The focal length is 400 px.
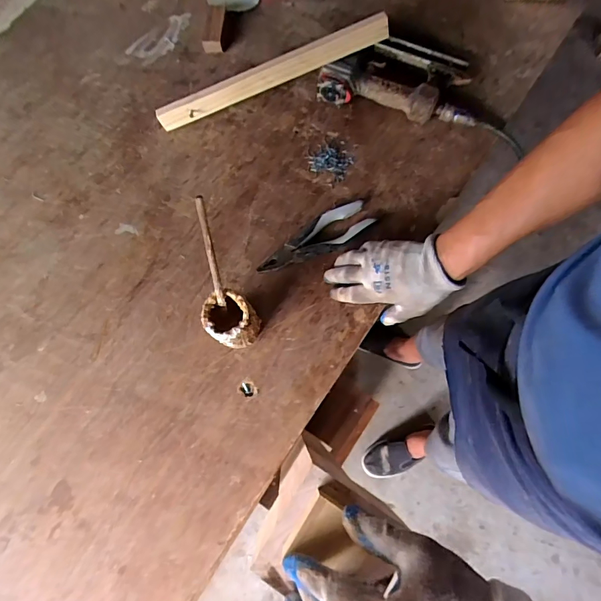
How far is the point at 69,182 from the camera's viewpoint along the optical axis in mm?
631

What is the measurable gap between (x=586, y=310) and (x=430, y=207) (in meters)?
0.379

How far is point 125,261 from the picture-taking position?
0.613m

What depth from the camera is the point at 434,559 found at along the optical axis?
0.296 meters

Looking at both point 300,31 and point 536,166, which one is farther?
point 300,31

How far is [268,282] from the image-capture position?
60.4 cm

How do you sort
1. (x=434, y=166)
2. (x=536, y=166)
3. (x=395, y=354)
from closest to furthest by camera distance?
1. (x=536, y=166)
2. (x=434, y=166)
3. (x=395, y=354)

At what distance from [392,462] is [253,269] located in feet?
2.714

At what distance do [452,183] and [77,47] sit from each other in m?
0.685

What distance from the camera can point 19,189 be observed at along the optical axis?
0.628m

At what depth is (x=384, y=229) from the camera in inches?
24.20

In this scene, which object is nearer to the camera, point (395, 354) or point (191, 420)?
point (191, 420)

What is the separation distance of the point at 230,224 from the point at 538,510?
0.570m

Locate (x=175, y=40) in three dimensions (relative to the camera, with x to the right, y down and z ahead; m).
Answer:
(-0.212, -0.440, 0.673)

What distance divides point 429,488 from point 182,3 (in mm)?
1325

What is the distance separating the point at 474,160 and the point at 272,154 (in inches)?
12.77

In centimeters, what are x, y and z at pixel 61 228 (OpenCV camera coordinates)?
(-37.0, -11.2, 61.6)

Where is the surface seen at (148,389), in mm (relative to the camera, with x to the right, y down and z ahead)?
(-217, 128, 568)

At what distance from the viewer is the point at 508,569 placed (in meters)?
1.129

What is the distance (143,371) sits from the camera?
571mm

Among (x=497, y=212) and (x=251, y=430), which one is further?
(x=251, y=430)

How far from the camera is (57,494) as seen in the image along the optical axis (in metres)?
0.529

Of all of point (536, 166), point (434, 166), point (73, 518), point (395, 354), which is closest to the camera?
point (536, 166)
